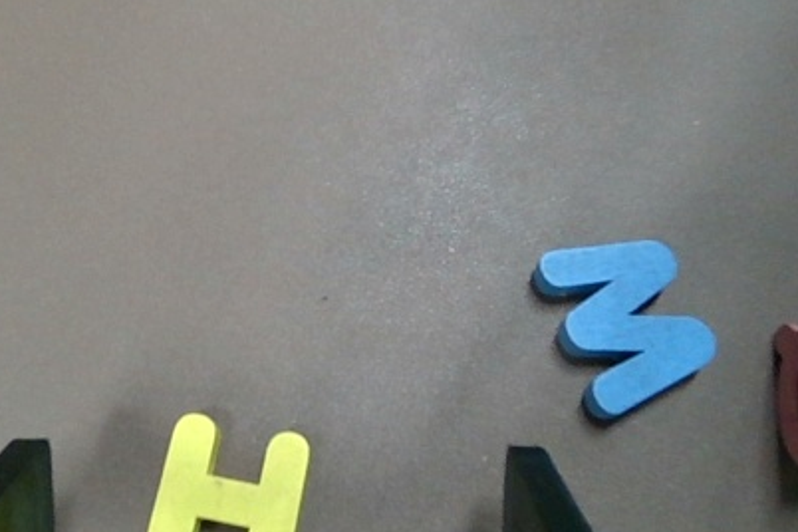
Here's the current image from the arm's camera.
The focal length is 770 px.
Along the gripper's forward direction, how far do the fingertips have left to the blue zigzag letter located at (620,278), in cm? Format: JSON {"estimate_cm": 1.5}
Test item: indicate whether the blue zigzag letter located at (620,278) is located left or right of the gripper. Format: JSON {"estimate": "right"}
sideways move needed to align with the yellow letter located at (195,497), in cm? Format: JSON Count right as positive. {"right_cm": -1.7}
